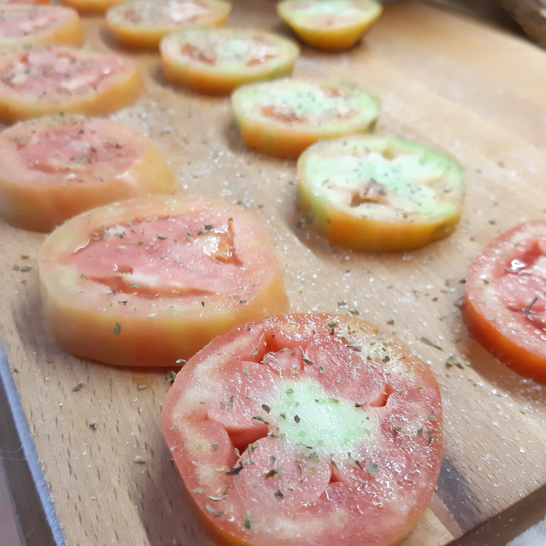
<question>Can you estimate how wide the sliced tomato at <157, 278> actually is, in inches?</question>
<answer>Somewhere near 2.6 in.</answer>
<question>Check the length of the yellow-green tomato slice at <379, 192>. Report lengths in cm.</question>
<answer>Estimated 5.6 cm.</answer>
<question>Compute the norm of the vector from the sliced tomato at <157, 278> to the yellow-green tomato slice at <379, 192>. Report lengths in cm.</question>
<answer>approx 8.7 cm</answer>
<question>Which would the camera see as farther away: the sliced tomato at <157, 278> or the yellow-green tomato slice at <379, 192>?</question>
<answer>The yellow-green tomato slice is more distant.</answer>
